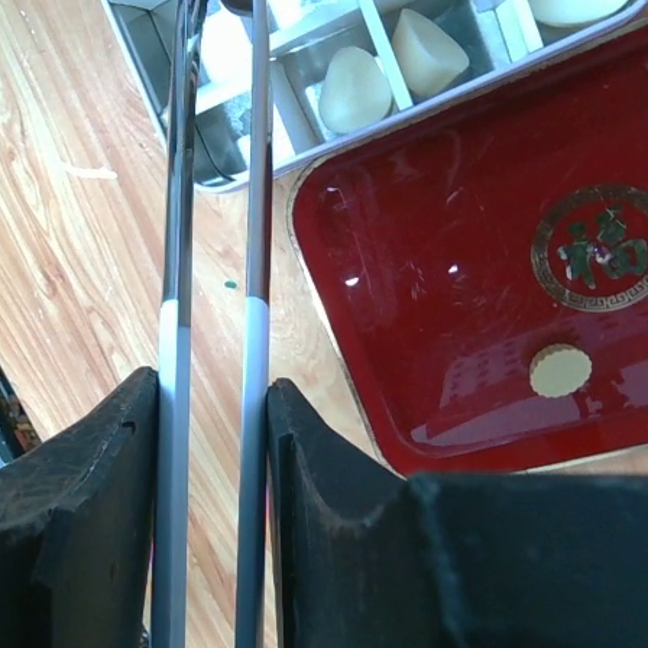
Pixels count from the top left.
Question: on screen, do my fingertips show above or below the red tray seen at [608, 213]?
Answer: below

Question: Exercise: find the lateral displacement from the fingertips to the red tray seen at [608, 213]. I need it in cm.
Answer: right 16.1

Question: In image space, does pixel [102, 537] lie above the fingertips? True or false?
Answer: false

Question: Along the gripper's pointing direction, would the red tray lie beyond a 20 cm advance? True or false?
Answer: false

